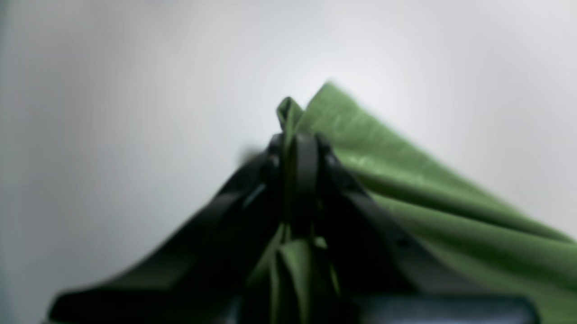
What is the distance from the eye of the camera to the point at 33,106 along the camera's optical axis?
0.412 ft

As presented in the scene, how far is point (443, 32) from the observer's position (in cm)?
18.9

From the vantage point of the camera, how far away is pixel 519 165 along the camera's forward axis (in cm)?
17.5

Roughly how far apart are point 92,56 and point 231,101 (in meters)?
0.080

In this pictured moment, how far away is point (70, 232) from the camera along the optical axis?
0.385 ft

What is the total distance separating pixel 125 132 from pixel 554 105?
0.310 meters

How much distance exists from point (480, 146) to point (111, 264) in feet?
0.774

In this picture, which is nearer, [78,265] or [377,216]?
[377,216]

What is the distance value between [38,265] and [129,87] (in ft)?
0.323

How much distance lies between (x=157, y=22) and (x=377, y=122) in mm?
150

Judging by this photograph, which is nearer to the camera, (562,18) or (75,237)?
(75,237)

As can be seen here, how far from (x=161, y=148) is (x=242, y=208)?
82 mm

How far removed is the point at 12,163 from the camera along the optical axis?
119mm

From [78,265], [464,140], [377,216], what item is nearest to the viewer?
[377,216]

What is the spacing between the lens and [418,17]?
187 mm

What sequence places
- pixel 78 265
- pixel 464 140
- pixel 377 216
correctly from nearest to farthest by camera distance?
pixel 377 216, pixel 78 265, pixel 464 140

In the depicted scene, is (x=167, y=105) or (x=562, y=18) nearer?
(x=167, y=105)

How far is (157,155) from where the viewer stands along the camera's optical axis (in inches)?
5.20

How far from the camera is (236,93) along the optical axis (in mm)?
148

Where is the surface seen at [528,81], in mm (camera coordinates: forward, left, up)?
(195, -190, 68)

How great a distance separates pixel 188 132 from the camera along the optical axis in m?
0.138

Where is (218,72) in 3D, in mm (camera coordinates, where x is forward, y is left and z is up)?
(148, 45, 56)

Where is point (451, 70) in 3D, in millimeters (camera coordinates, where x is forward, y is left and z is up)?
(182, -119, 70)
